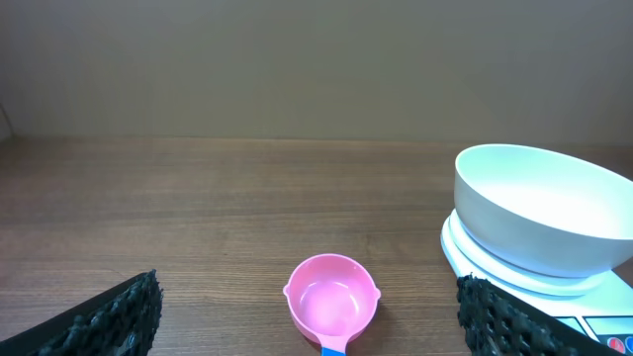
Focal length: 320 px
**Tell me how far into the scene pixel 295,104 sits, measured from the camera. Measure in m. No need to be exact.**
Roughly 0.59 m

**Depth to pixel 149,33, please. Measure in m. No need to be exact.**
Roughly 0.52 m

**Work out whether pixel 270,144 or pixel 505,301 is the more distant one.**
Pixel 270,144

